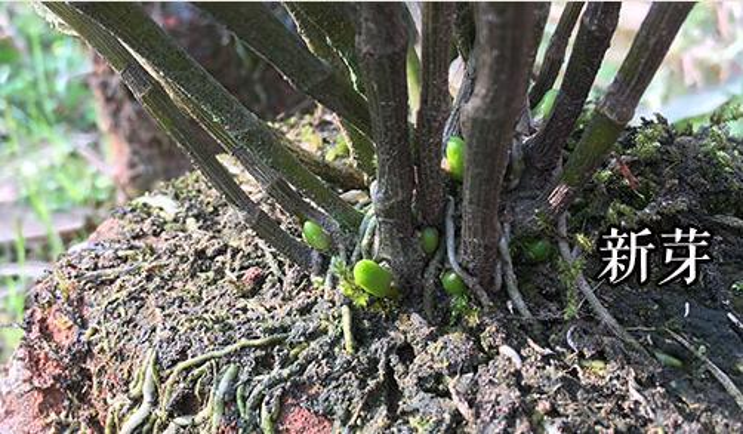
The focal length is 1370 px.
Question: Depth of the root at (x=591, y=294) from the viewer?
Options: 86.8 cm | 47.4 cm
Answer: 47.4 cm

